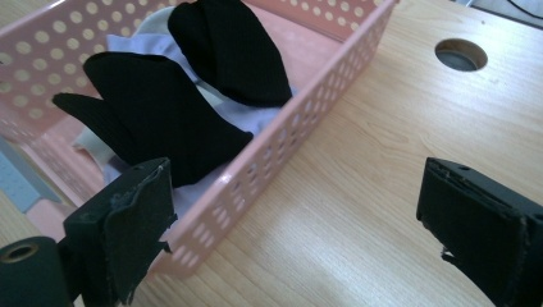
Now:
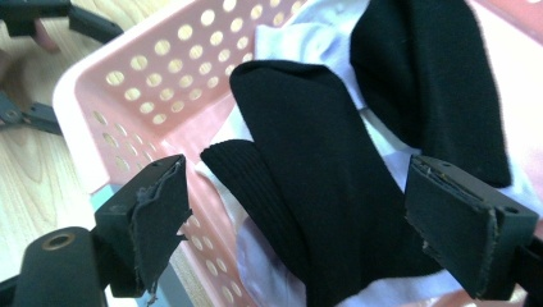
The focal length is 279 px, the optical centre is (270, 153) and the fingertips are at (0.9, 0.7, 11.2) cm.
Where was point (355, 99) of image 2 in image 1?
[190, 75]
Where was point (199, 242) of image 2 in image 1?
[66, 177]
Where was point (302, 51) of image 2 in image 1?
[148, 51]
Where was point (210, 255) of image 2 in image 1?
[75, 183]
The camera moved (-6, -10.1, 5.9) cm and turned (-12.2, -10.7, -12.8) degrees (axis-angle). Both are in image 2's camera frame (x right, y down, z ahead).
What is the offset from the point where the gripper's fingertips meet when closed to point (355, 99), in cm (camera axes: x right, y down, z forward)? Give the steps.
Match in image 1: (190, 75)
Lens distortion: small
With the camera's turn undone = (190, 75) rotated by (12.2, 10.7, 12.8) degrees = (266, -2)
Shift in y = -2 − 99 = -101 px
Pixels from centre = -2 − 153 = -155 px
Depth = (focal length × move down − pixels from centre × move ahead) ÷ shift = (279 × (-10.1) − (-155) × 5.9) ÷ (-101) = (-2817.9 − (-914.5)) ÷ (-101) = -1903.4 ÷ (-101) = 18.8 cm
Right of the camera = (x − centre x) × depth ÷ focal length = (355 − 270) × 18.8 ÷ 279 = 5.7 cm
Down from the camera = (y − centre y) × depth ÷ focal length = (99 − 153) × 18.8 ÷ 279 = -3.6 cm
Offset = (right, down, depth) − fingertips = (5.7, -3.6, 18.8) − (0.9, 0.7, 11.2) = (4.8, -4.3, 7.6) cm
Between the fingers? no
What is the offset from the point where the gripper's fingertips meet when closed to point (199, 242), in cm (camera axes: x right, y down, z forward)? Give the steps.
Match in image 1: (66, 177)
Lens distortion: small
With the camera's turn undone = (66, 177) rotated by (12.2, 10.7, 12.8) degrees = (140, 82)
Shift in y = 82 − 242 = -160 px
Pixels from centre = 82 − 153 = -71 px
Depth = (focal length × move down − pixels from centre × move ahead) ÷ shift = (279 × (-10.1) − (-71) × 5.9) ÷ (-160) = (-2817.9 − (-418.9)) ÷ (-160) = -2399 ÷ (-160) = 15.0 cm
Right of the camera = (x − centre x) × depth ÷ focal length = (199 − 270) × 15.0 ÷ 279 = -3.8 cm
Down from the camera = (y − centre y) × depth ÷ focal length = (242 − 153) × 15.0 ÷ 279 = 4.8 cm
Offset = (right, down, depth) − fingertips = (-3.8, 4.8, 15.0) − (0.9, 0.7, 11.2) = (-4.7, 4.1, 3.8) cm
Between the fingers? no
